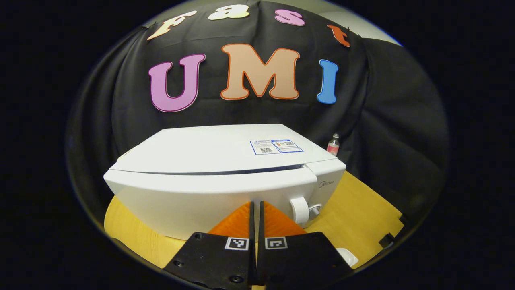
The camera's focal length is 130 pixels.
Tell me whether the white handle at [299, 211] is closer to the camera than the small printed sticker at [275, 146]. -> Yes
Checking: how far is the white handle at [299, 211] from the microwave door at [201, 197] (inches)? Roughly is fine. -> 5 inches
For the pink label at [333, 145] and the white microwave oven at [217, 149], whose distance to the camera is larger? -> The pink label
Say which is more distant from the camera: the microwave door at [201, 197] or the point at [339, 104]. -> The point at [339, 104]
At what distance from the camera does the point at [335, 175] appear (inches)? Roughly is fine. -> 7 inches
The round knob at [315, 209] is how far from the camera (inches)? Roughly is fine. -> 7 inches
